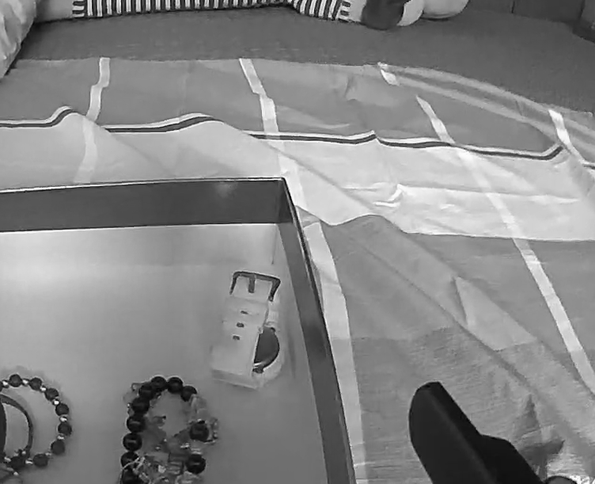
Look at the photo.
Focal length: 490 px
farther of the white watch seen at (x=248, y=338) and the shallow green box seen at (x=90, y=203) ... the shallow green box
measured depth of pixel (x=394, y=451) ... 24.0 cm
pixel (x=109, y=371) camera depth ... 25.4 cm
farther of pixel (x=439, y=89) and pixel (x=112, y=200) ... pixel (x=439, y=89)
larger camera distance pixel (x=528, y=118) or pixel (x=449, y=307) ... pixel (x=528, y=118)
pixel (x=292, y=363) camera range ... 27.3 cm
